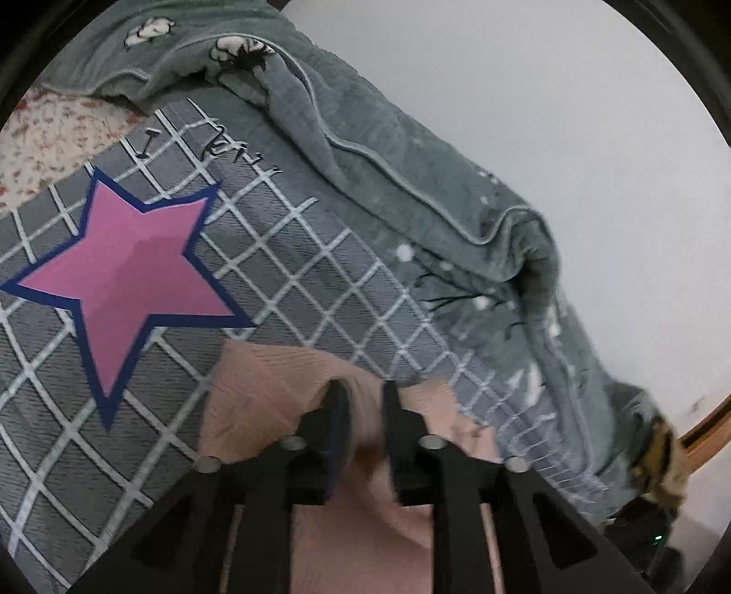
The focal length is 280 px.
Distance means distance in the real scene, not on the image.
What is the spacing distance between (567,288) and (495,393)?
511 mm

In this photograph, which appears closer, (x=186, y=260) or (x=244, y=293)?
(x=186, y=260)

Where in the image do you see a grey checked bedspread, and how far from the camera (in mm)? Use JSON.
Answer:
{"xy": [320, 293], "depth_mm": 242}

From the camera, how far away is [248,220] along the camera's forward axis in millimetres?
206

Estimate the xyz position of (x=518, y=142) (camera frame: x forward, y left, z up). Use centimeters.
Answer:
(49.3, -37.4, 41.5)

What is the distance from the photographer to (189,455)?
11.5 centimetres

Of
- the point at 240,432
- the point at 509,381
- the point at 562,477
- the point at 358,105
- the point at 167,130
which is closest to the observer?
the point at 240,432

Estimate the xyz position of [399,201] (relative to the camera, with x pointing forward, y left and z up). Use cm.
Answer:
(27.5, -4.0, 12.1)

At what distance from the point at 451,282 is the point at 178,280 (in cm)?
27.3

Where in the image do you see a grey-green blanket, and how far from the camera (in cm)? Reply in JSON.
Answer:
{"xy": [410, 183], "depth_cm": 27.5}

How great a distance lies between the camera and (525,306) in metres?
0.342

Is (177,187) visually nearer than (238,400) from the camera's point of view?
No

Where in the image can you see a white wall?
[548, 92]

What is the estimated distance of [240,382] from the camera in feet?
0.453

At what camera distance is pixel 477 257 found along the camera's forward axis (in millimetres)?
308

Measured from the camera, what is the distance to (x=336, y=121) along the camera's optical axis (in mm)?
244

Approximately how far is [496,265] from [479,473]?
296 millimetres

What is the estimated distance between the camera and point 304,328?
8.47 inches

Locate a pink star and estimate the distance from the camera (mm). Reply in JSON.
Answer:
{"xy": [124, 283], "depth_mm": 126}

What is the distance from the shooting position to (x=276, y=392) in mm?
140

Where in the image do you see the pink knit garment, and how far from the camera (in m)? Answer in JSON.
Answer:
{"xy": [256, 389], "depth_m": 0.138}

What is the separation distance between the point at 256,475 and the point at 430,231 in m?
0.285
